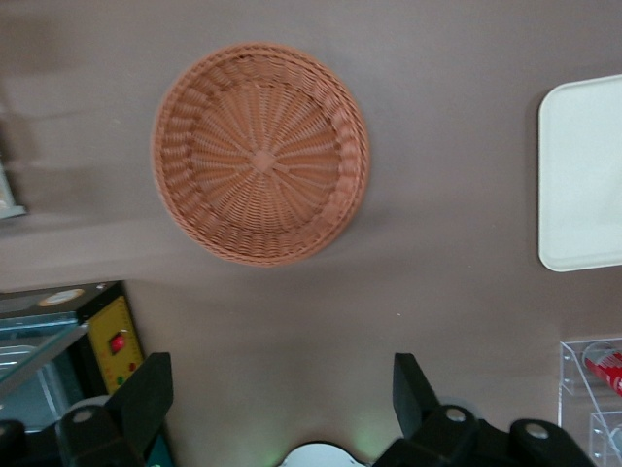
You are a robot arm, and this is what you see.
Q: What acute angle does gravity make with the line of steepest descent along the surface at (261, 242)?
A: About 34°
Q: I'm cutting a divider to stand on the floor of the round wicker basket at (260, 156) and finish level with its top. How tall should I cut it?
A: About 1.9 in
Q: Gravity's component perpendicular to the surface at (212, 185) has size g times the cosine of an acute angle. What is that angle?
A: About 7°
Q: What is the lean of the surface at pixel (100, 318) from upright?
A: About 3°
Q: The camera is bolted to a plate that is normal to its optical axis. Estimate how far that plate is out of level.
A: About 15°
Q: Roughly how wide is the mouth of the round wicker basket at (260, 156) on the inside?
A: About 10.8 in
